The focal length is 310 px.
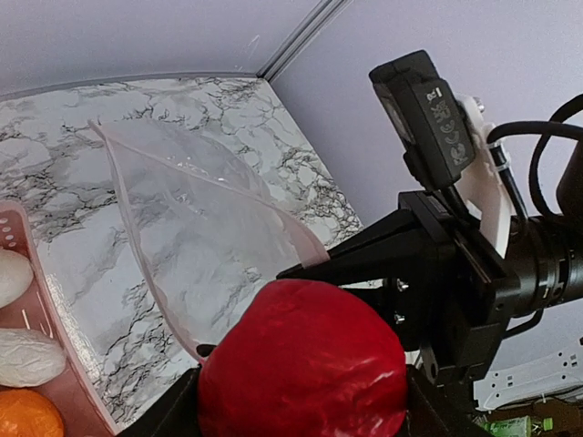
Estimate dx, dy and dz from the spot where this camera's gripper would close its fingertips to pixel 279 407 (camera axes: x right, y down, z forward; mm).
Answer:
(-5, -9, -28)

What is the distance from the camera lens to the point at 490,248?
11.6 centimetres

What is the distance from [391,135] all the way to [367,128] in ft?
0.175

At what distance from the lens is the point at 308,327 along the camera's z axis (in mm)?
77

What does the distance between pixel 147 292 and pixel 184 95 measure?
343 mm

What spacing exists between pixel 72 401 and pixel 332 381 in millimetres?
291

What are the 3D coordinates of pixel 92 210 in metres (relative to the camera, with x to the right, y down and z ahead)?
(-0.238, -0.016, 0.304)

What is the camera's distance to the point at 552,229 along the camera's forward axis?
0.130 metres

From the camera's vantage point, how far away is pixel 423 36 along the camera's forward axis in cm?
47.4

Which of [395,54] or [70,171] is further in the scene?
[395,54]

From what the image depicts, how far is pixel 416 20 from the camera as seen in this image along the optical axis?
0.468 meters

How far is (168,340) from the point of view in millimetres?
302

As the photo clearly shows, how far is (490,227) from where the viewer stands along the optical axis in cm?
11.8

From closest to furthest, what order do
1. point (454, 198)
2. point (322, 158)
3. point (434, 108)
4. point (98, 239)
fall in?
1. point (434, 108)
2. point (454, 198)
3. point (98, 239)
4. point (322, 158)

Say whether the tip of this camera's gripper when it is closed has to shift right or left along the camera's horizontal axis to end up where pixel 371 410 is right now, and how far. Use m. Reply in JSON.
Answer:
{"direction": "right", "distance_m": 0.018}

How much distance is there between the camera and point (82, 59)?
13.05 inches

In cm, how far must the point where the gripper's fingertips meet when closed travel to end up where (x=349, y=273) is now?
6.1

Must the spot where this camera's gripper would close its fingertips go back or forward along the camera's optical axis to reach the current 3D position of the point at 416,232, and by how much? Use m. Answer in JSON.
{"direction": "forward", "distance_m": 0.041}

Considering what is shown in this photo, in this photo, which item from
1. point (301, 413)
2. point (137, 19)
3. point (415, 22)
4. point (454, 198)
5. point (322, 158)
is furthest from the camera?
point (322, 158)

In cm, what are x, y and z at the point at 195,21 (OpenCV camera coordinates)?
(-16.8, -33.5, 41.2)

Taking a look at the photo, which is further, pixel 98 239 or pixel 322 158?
pixel 322 158

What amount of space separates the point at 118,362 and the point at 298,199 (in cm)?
38.7

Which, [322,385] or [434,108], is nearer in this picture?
[322,385]

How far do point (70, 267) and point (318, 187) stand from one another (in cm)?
45.5

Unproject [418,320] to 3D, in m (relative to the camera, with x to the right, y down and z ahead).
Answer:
(0.059, 0.047, 0.137)

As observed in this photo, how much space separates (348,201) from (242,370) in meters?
0.629

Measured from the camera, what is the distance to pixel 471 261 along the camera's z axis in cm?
11.8
